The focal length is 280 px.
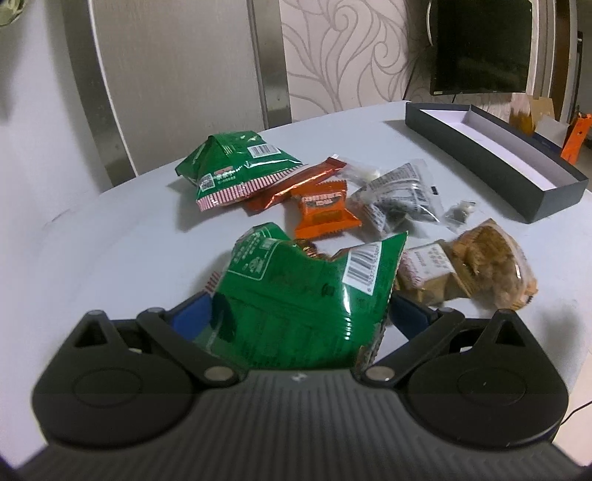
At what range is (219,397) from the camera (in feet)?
0.170

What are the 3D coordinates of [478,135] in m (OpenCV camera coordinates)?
(0.323, -0.169, 0.399)

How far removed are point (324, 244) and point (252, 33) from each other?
0.416m

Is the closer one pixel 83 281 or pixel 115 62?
pixel 83 281

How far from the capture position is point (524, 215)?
0.229 meters

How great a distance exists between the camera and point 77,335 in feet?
0.211

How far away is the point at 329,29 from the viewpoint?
50.3 cm

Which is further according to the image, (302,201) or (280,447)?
(302,201)

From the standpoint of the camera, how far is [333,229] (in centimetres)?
22.6

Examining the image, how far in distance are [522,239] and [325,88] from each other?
54.1 cm

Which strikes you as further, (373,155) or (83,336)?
(373,155)

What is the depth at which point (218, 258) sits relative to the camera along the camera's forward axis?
0.227m

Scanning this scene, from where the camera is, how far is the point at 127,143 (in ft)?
1.334

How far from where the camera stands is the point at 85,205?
13.01 inches

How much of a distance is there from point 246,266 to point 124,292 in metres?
0.145

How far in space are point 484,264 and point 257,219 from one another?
20.3 cm

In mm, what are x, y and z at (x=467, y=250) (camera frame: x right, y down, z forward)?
(123, 15, 175)

